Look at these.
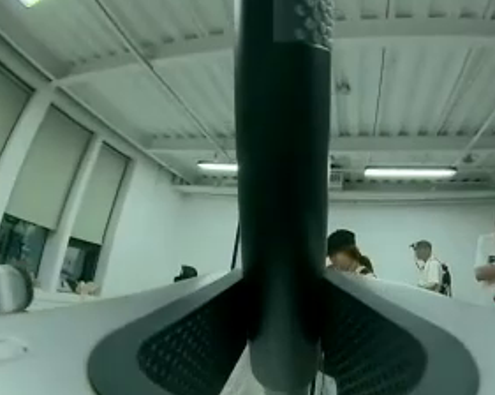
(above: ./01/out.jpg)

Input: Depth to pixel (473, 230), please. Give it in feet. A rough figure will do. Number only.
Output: 11
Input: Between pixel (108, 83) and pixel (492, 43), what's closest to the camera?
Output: pixel (492, 43)
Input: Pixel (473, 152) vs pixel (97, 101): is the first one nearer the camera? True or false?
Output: True.
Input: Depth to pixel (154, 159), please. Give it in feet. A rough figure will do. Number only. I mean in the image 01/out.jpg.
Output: 15
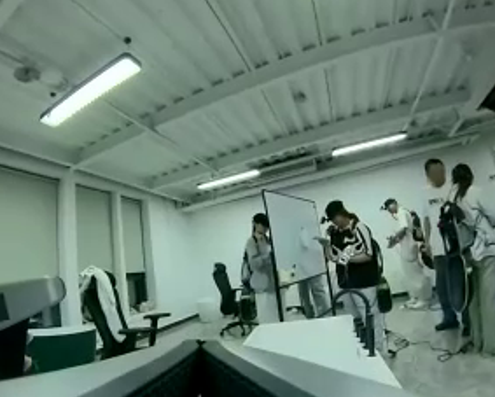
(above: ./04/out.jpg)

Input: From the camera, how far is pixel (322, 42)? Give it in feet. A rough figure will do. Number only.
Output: 7
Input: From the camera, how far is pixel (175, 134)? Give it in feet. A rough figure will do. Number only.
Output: 11
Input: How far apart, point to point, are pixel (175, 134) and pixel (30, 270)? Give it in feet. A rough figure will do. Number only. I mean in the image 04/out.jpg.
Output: 9
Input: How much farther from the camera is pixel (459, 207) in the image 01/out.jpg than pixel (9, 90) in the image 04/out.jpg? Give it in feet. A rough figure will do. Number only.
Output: 6
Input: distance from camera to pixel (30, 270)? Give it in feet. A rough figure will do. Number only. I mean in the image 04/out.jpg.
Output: 8
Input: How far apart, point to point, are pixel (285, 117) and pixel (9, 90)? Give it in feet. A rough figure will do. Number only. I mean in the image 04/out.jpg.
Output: 10
